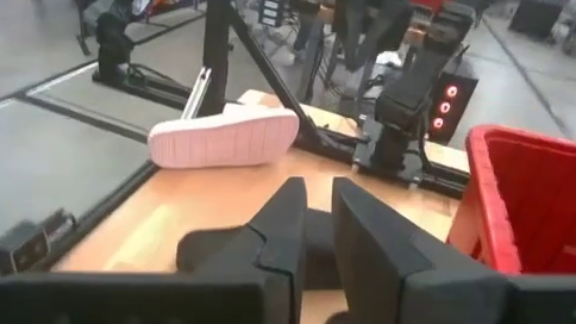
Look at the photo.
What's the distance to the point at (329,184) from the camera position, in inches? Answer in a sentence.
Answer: Measured from the camera, the point at (329,184) is 26.9 inches away.
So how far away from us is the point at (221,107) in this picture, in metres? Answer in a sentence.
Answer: The point at (221,107) appears at a camera distance of 0.776 metres.
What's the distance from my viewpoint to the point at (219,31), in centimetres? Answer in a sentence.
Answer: The distance from the camera to the point at (219,31) is 68.3 centimetres.
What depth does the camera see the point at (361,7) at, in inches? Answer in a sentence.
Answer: The distance between the lens and the point at (361,7) is 15.1 inches.
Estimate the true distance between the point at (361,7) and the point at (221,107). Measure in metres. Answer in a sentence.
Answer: A straight line from the point at (361,7) to the point at (221,107) would be 0.447 metres long.
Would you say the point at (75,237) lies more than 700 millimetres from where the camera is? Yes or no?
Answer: no
